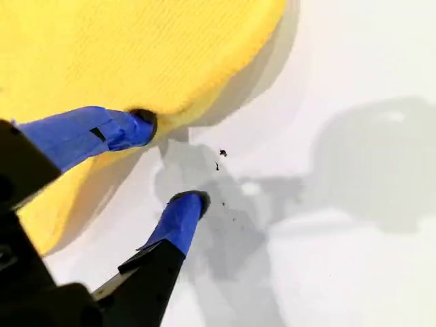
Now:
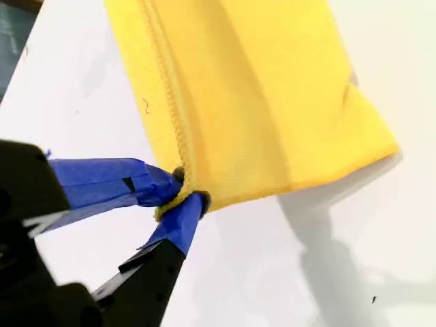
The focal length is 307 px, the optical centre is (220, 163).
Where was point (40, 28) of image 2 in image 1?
out of view
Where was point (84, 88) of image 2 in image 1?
out of view
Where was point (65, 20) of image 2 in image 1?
out of view
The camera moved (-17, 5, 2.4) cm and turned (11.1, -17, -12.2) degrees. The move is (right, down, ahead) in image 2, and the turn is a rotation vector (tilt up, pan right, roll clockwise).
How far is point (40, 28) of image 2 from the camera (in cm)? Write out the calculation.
In image 1: out of view, so can't triangulate
Estimated depth ≈ 82.5 cm
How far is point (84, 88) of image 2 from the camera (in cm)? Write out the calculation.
In image 1: out of view, so can't triangulate
Estimated depth ≈ 60.9 cm
